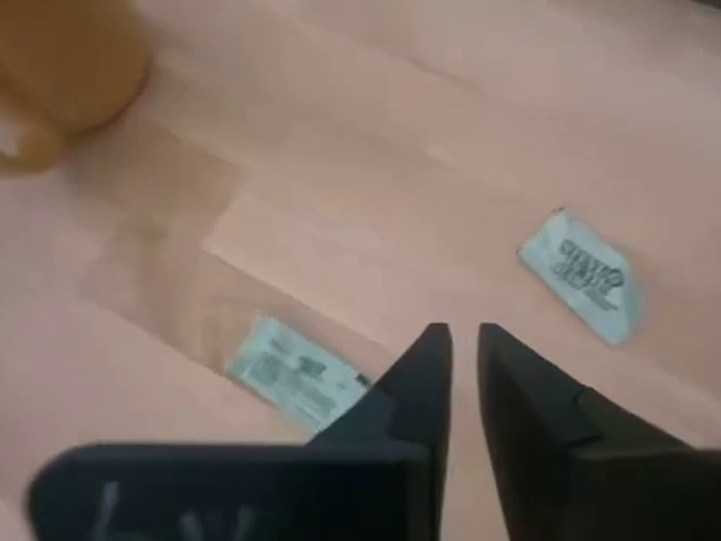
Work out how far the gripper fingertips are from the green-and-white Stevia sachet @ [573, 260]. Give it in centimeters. Approximately 14.0 cm.
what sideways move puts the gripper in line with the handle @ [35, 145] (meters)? 0.193 m to the left.
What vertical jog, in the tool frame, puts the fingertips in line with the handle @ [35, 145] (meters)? 0.032 m up.
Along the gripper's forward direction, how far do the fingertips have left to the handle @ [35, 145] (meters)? Approximately 0.141 m.
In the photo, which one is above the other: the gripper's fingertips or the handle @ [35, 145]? The handle @ [35, 145].
